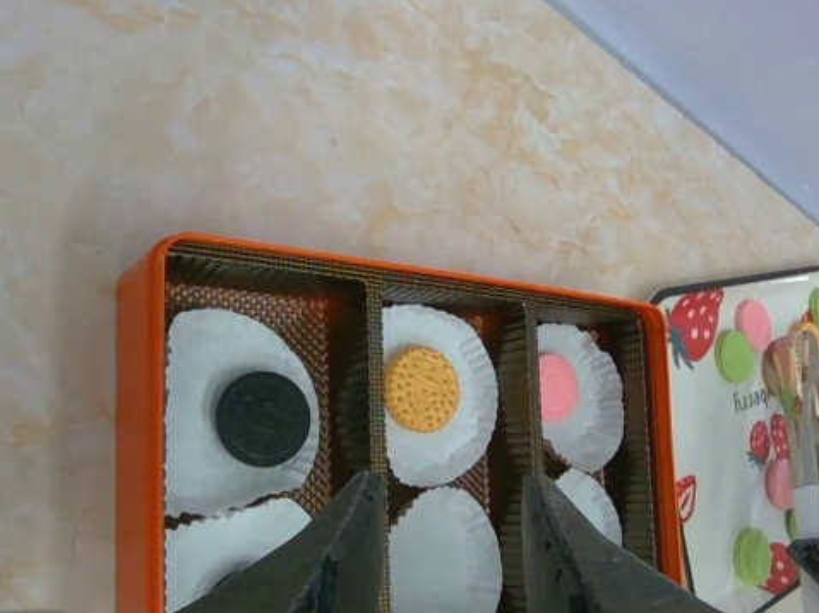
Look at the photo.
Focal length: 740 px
If the camera had to face the black disc squarely, which way would it rotate, left or right?

left

After turning the image a quarter turn counterclockwise, would the pink cookie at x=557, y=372 sit above or below the black disc?

above

If the camera pans right, will the pink cookie drift toward the middle of the frame?

yes

